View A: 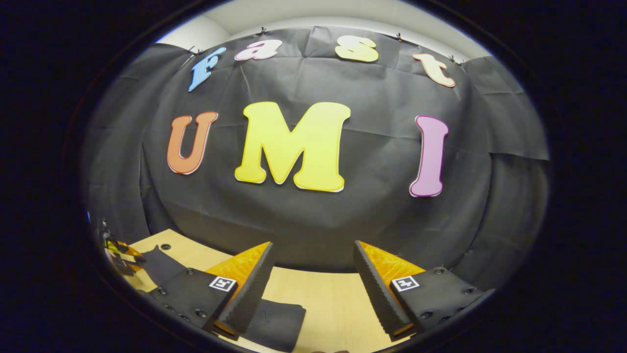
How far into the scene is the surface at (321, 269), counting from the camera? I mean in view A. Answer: ~563 millimeters
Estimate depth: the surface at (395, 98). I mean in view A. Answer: ~474 millimeters
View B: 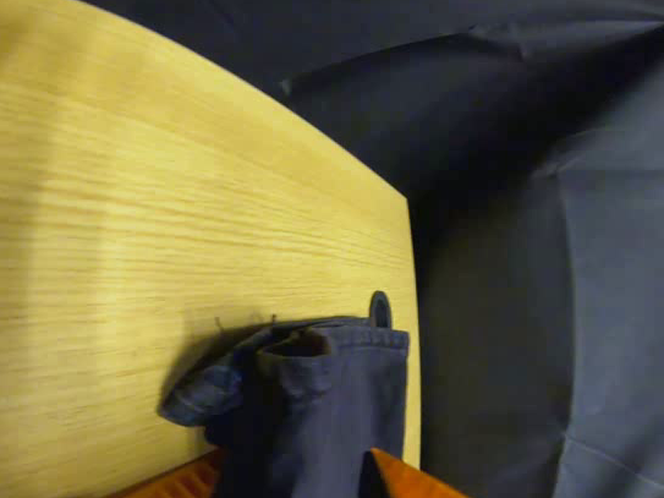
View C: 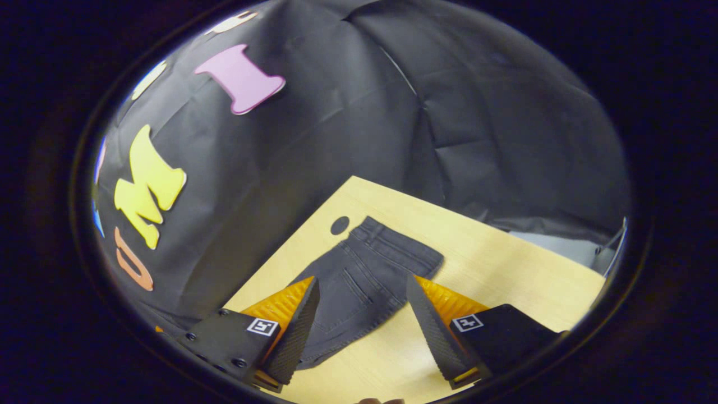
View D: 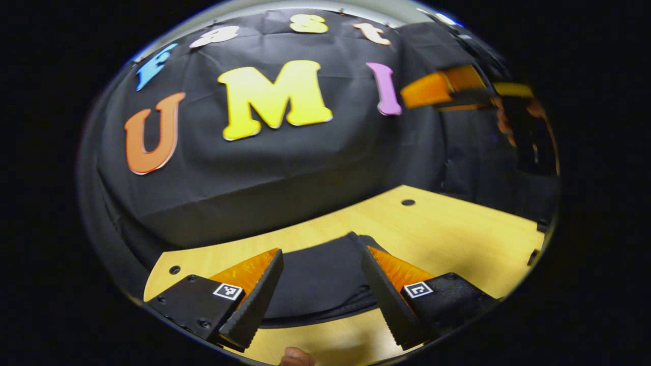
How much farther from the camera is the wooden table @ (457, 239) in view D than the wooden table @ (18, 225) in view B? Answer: 197 millimeters
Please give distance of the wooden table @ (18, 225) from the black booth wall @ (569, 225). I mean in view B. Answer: ~451 millimeters
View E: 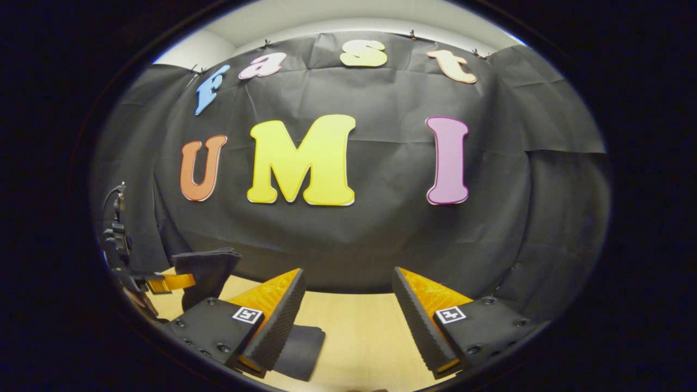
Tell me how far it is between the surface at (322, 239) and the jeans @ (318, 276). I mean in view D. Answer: ~147 millimeters
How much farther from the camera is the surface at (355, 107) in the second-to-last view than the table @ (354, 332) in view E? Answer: 151 millimeters
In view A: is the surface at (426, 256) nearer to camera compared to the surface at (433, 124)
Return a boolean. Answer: False
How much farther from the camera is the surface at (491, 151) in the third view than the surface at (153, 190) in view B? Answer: 425 millimeters
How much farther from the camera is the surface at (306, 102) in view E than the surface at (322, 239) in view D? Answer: 121 millimeters
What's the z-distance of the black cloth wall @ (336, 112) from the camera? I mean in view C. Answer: ~488 millimeters
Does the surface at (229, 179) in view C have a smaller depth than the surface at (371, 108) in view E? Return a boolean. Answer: True
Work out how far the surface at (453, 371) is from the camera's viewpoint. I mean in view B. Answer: ~405 millimeters
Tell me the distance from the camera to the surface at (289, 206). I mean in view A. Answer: ~507 millimeters
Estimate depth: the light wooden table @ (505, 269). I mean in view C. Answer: ~153 millimeters
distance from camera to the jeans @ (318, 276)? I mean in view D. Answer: ~280 millimeters
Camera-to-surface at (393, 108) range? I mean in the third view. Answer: ~548 millimeters
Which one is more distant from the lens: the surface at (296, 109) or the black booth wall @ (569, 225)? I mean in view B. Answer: The surface at (296, 109)
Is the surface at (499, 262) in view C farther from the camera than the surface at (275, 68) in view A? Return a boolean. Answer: False
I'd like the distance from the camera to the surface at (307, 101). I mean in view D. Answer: ~460 millimeters
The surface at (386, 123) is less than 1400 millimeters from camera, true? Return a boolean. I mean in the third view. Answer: True
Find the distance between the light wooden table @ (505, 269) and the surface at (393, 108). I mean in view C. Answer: ~629 millimeters
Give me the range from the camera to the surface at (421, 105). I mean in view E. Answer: ~511 millimeters
